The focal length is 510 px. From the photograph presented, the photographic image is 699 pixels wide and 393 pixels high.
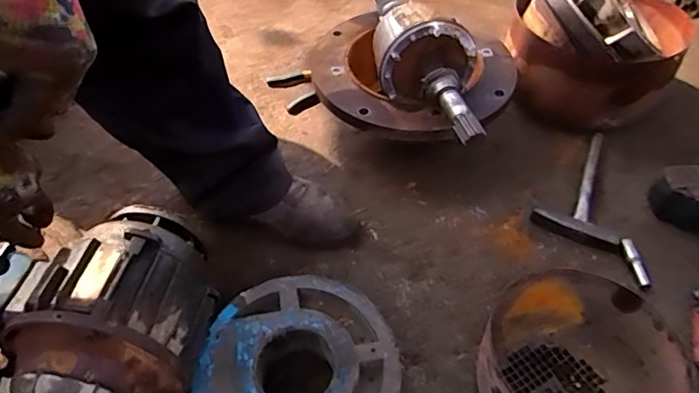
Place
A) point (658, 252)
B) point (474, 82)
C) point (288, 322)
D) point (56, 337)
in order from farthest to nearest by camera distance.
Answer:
point (474, 82), point (658, 252), point (288, 322), point (56, 337)

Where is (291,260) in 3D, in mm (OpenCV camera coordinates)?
(-90, 99, 801)

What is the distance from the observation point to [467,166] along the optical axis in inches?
37.34

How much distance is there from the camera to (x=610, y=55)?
874 millimetres

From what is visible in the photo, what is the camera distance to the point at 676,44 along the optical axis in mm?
966

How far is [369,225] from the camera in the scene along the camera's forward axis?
830 mm

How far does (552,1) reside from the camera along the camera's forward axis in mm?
896

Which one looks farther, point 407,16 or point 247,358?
point 407,16

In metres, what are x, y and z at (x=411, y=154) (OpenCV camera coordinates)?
(0.119, -0.081, 0.973)

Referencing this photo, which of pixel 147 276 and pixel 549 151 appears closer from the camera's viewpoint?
pixel 147 276

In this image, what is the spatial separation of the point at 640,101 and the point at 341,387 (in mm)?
721

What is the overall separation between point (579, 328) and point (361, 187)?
0.404 meters

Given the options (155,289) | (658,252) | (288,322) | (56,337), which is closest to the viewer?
(56,337)

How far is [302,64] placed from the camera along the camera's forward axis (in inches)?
45.79

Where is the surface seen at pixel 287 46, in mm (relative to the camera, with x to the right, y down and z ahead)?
(-149, -365, 1216)

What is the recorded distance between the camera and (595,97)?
90.3cm

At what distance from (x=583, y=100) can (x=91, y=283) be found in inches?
32.81

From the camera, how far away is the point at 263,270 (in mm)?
797

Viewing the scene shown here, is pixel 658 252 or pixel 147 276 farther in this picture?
pixel 658 252

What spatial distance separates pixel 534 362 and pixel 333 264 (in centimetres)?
31.0

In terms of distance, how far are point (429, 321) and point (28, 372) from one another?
47.5 cm

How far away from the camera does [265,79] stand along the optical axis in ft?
3.620

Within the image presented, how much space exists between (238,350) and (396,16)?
0.591 meters
